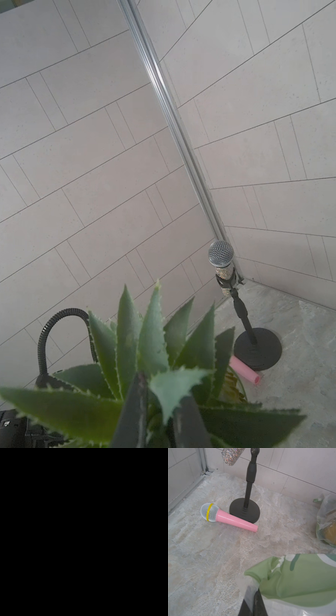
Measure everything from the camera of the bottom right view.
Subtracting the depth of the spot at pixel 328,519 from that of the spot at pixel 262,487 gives 134 mm.
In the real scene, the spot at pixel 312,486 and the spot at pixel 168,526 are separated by 564 mm, point to point.
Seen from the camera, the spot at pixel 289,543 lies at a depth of 308 mm.
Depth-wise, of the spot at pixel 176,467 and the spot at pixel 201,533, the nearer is the spot at pixel 201,533.
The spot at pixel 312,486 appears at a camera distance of 431 mm.
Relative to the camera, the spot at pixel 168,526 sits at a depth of 265 mm.
